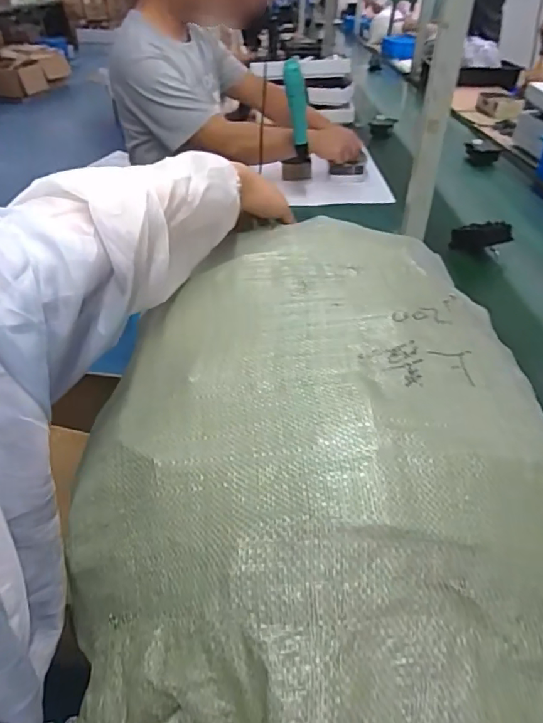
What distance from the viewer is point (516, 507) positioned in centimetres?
32.0

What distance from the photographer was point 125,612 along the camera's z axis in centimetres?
32.9

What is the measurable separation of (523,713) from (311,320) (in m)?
0.317

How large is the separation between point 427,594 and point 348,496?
7.0 cm

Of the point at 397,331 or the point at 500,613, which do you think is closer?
the point at 500,613

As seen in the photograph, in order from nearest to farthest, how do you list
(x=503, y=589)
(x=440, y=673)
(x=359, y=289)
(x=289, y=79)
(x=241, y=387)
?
1. (x=440, y=673)
2. (x=503, y=589)
3. (x=241, y=387)
4. (x=359, y=289)
5. (x=289, y=79)

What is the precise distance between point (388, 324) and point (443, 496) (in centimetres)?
17.3

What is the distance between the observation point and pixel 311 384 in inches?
14.94

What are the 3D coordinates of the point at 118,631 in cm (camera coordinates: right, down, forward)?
(-10.8, 19.1, 33.8)

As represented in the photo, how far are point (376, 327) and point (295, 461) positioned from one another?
0.164 m

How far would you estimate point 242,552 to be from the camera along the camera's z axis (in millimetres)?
277

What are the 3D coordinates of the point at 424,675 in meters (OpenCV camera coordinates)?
(0.084, 0.174, 0.270)

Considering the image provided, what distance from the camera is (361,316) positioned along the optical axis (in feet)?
1.472

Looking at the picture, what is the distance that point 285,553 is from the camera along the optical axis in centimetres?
27.5

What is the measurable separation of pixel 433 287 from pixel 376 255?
75mm

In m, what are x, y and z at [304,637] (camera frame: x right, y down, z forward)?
(0.017, 0.146, 0.257)

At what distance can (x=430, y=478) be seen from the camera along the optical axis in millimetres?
314

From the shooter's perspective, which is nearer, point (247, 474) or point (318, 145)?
point (247, 474)

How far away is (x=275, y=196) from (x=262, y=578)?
0.493m

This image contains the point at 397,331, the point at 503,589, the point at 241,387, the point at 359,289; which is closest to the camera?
the point at 503,589

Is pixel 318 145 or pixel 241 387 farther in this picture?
pixel 318 145

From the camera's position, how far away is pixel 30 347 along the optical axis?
0.947 feet

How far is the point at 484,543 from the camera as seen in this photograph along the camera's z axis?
0.984ft
